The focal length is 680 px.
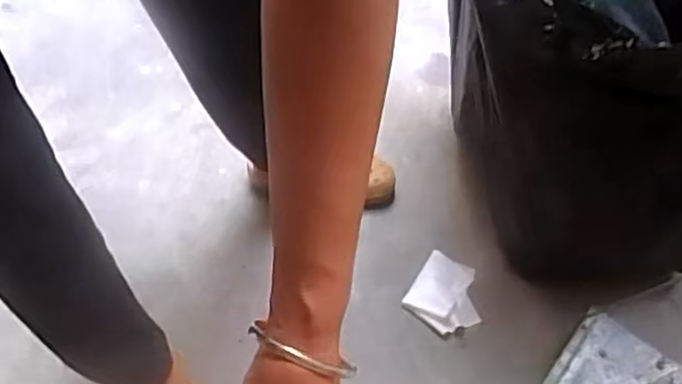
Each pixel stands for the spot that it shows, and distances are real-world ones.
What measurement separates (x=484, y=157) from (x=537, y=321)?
236 mm

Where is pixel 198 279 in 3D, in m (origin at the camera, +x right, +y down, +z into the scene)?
(-0.209, 0.128, 1.006)

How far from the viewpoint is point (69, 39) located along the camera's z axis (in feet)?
4.75

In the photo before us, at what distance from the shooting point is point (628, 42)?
0.75m

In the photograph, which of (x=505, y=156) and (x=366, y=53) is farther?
(x=505, y=156)

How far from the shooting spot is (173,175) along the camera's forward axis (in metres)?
1.15

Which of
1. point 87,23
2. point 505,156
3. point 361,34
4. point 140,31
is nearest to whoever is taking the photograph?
point 361,34

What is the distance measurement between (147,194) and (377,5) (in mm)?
863

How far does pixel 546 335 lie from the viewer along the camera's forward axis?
0.87m

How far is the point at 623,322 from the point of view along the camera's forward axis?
907 mm

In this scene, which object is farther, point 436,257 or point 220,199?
point 220,199

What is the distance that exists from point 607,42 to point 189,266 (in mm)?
651

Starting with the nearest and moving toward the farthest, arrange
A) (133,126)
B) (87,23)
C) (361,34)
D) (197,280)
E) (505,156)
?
(361,34) → (505,156) → (197,280) → (133,126) → (87,23)

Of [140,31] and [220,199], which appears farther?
[140,31]

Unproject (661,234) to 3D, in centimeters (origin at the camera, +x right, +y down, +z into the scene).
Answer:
(41.0, 5.5, 87.5)

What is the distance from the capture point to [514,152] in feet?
2.77

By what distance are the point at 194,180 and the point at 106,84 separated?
32.2cm

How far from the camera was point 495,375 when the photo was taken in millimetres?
859

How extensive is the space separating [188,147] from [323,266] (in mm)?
885

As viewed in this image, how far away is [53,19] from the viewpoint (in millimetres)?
1494

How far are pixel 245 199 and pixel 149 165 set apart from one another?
20.4 cm

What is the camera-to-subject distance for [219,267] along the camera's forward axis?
101.7cm

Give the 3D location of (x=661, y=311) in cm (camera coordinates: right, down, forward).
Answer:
(42.5, 15.8, 90.7)
